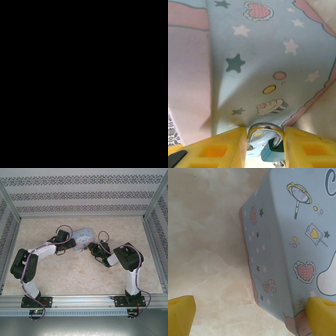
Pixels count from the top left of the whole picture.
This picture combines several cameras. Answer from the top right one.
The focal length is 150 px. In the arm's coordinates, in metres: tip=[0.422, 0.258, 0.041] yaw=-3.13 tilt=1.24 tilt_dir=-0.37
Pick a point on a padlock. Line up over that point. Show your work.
Padlock: at (270, 148)
Spot straight below the gripper: (265, 134)
Gap right in the image ≈ -0.013 m, after correcting for the viewing angle (in raw pixels, the point is right of the landing spot)
Gap up in the image ≈ -0.018 m
Image right, in the arm's axes = (cos(yaw), sin(yaw)) = (cos(-3.13), sin(-3.13)) = (-1.000, -0.012)
Image up, in the arm's axes = (-sin(yaw), cos(yaw)) = (0.012, -1.000)
Move = gap right * image right + gap up * image up = -0.013 * (-1.000, -0.012) + (-0.018) * (0.012, -1.000) = (0.013, 0.018) m
Target = tip + move = (0.422, 0.258) + (0.013, 0.018) = (0.435, 0.276) m
Length of the move = sqrt(0.013^2 + 0.018^2) = 0.022 m
Already lined up (within 0.02 m)? 0.022 >= 0.02, so no
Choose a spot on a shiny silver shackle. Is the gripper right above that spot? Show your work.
Shiny silver shackle: at (257, 129)
Spot straight below the gripper: (265, 134)
Gap right in the image ≈ 0.000 m
Gap up in the image ≈ 0.004 m
Image right, in the arm's axes = (cos(yaw), sin(yaw)) = (cos(-3.13), sin(-3.13)) = (-1.000, -0.012)
Image up, in the arm's axes = (-sin(yaw), cos(yaw)) = (0.012, -1.000)
Move = gap right * image right + gap up * image up = 0.000 * (-1.000, -0.012) + 0.004 * (0.012, -1.000) = (0.000, -0.004) m
Target = tip + move = (0.422, 0.258) + (0.000, -0.004) = (0.422, 0.254) m
Length of the move = sqrt(0.000^2 + (-0.004)^2) = 0.004 m
Lined up (within 0.02 m)? 0.004 < 0.02, so yes
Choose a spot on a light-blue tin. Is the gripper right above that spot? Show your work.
Light-blue tin: at (257, 43)
Spot straight below the gripper: (265, 134)
Gap right in the image ≈ 0.024 m, after correcting for the viewing angle (in raw pixels, the point is left of the landing spot)
Gap up in the image ≈ 0.051 m
Image right, in the arm's axes = (cos(yaw), sin(yaw)) = (cos(-3.13), sin(-3.13)) = (-1.000, -0.012)
Image up, in the arm's axes = (-sin(yaw), cos(yaw)) = (0.012, -1.000)
Move = gap right * image right + gap up * image up = 0.024 * (-1.000, -0.012) + 0.051 * (0.012, -1.000) = (-0.023, -0.051) m
Target = tip + move = (0.422, 0.258) + (-0.023, -0.051) = (0.399, 0.207) m
Length of the move = sqrt((-0.023)^2 + (-0.051)^2) = 0.056 m
Lined up (within 0.02 m)? 0.056 >= 0.02, so no
